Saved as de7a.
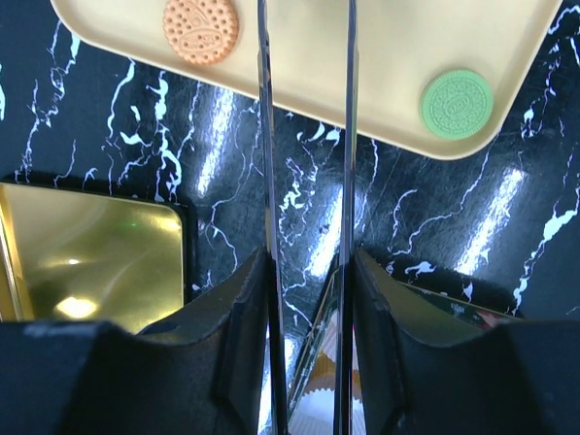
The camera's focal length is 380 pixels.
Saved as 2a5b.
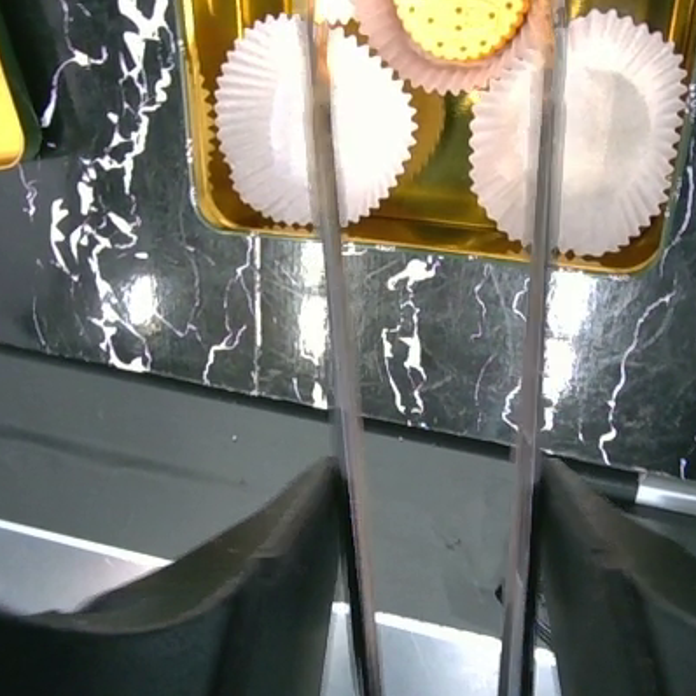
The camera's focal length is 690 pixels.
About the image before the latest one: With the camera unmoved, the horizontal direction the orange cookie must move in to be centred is right.
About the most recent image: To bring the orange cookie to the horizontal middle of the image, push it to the left.
